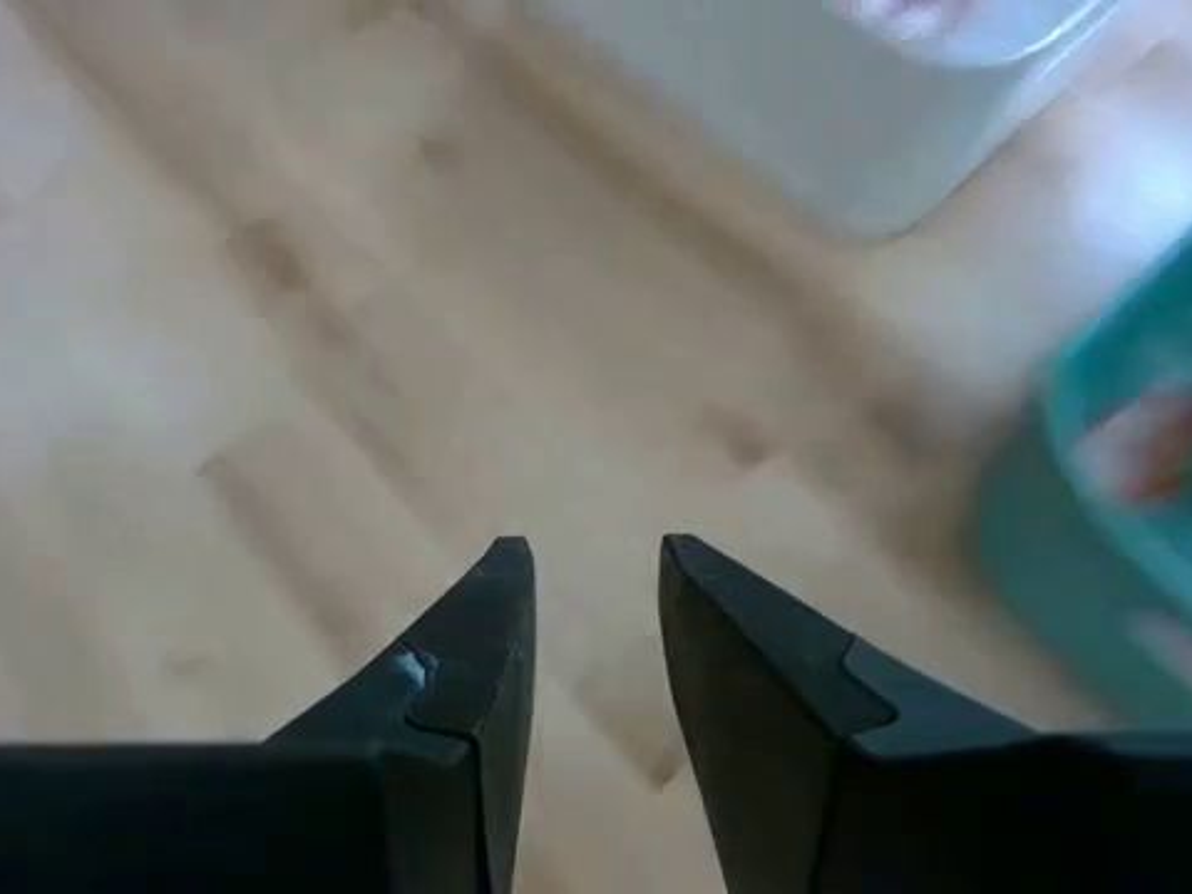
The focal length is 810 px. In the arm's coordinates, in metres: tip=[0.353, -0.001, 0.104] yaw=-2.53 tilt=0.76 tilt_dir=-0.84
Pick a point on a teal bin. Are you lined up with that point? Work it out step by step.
Teal bin: at (1185, 619)
Where the gripper would land if lowered straight down: (625, 678)
Gap right in the image ≈ 0.099 m
Gap up in the image ≈ 0.002 m
Image right, in the arm's axes = (cos(yaw), sin(yaw)) = (cos(-2.53), sin(-2.53)) = (-0.819, -0.574)
Image up, in the arm's axes = (-sin(yaw), cos(yaw)) = (0.574, -0.819)
Move = gap right × image right + gap up × image up = 0.099 × (-0.819, -0.574) + 0.002 × (0.574, -0.819) = (-0.080, -0.058) m
New position = tip + move = (0.353, -0.001) + (-0.080, -0.058) = (0.273, -0.059) m
Length of the move = √((-0.080)² + (-0.058)²) = 0.099 m
Lined up (within 0.02 m)? 0.099 ≥ 0.02, so no
